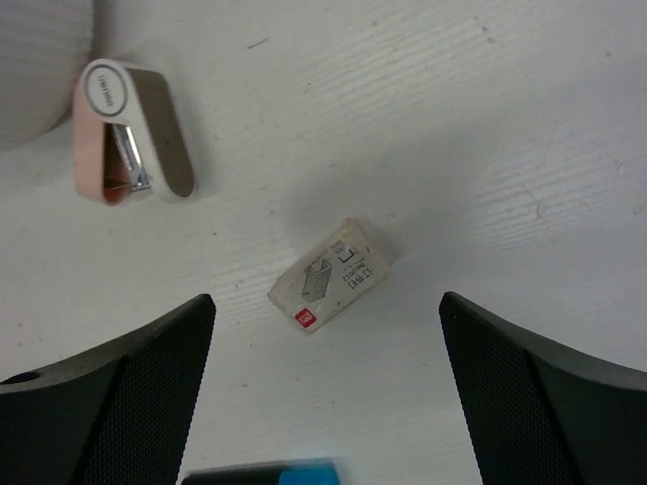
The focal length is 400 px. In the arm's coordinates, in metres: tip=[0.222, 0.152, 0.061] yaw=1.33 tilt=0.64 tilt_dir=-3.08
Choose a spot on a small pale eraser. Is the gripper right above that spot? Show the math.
Small pale eraser: pixel (345, 267)
Going straight down, the gripper lands at: (346, 265)
Error right in the picture ≈ -0.001 m
Error up in the picture ≈ -0.001 m
Picture right, in the arm's axes = (cos(yaw), sin(yaw)) = (cos(1.33), sin(1.33)) = (0.238, 0.971)
Picture up, in the arm's axes = (-sin(yaw), cos(yaw)) = (-0.971, 0.238)
Move = error right × picture right + error up × picture up = -0.001 × (0.238, 0.971) + (-0.001) × (-0.971, 0.238) = (0.001, -0.001) m
Target = tip + move = (0.222, 0.152) + (0.001, -0.001) = (0.223, 0.151) m
Length of the move = √(0.001² + (-0.001)²) = 0.001 m
Lined up (within 0.02 m)? 0.001 < 0.02, so yes
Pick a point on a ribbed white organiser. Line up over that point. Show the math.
Ribbed white organiser: pixel (45, 35)
Going straight down, the gripper lands at: (346, 265)
Error right in the picture ≈ -0.110 m
Error up in the picture ≈ 0.095 m
Picture right, in the arm's axes = (cos(yaw), sin(yaw)) = (cos(1.33), sin(1.33)) = (0.238, 0.971)
Picture up, in the arm's axes = (-sin(yaw), cos(yaw)) = (-0.971, 0.238)
Move = error right × picture right + error up × picture up = -0.110 × (0.238, 0.971) + 0.095 × (-0.971, 0.238) = (-0.118, -0.084) m
Target = tip + move = (0.222, 0.152) + (-0.118, -0.084) = (0.104, 0.068) m
Length of the move = √((-0.118)² + (-0.084)²) = 0.145 m
Lined up before moving (within 0.02 m)? 0.145 ≥ 0.02, so no
